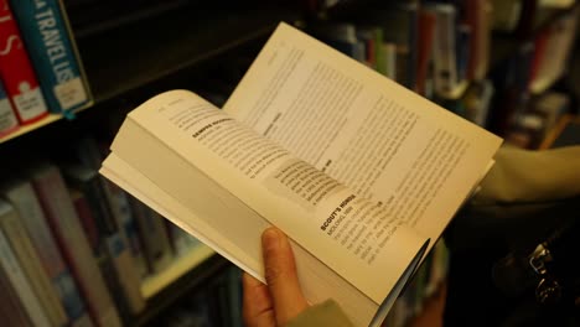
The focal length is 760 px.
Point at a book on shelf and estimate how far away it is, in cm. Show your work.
Pixel: (107, 238)
Endpoints: (77, 164), (136, 313)
Apparent size = √((136 − 77)² + (313 − 164)²) = 160 px
True size ≈ 20.0 cm
Depth = focal length × true size ÷ apparent size = 760 × 20.0 ÷ 160 = 95.0 cm
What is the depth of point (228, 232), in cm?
76.6
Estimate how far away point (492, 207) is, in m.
0.846
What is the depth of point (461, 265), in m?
0.843
